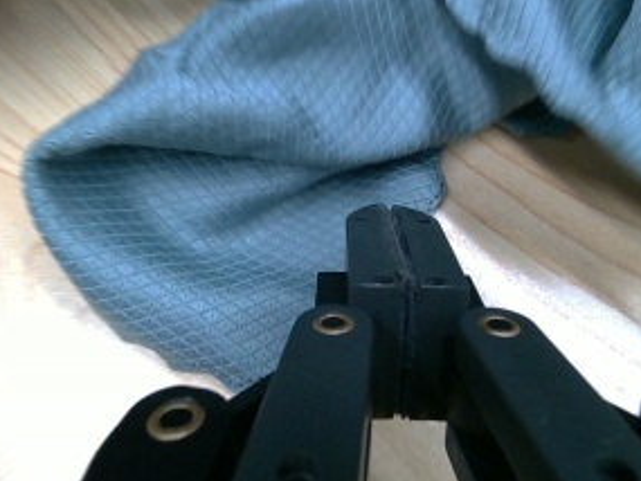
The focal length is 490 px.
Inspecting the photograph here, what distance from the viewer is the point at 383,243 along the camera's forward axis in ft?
0.294

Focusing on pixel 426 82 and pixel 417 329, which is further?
pixel 426 82

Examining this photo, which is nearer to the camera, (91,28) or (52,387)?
(52,387)

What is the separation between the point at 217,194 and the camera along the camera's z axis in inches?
4.04

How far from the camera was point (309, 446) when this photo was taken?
0.050m

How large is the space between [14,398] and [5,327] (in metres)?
0.017

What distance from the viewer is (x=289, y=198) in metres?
0.107

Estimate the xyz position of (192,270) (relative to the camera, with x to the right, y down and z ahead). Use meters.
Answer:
(-0.025, 0.006, 0.098)

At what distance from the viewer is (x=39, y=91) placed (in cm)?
13.9

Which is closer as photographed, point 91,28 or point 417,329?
point 417,329

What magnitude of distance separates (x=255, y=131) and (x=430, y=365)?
0.223 feet

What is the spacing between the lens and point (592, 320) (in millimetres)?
110

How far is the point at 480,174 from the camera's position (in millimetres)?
125

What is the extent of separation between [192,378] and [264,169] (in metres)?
0.045

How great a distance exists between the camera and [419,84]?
11.8cm

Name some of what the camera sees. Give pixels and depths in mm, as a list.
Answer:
- cloth [300, 131]: 114 mm

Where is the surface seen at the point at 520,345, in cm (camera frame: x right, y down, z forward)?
(2.8, 1.4, 6.6)

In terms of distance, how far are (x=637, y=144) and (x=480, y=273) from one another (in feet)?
0.141
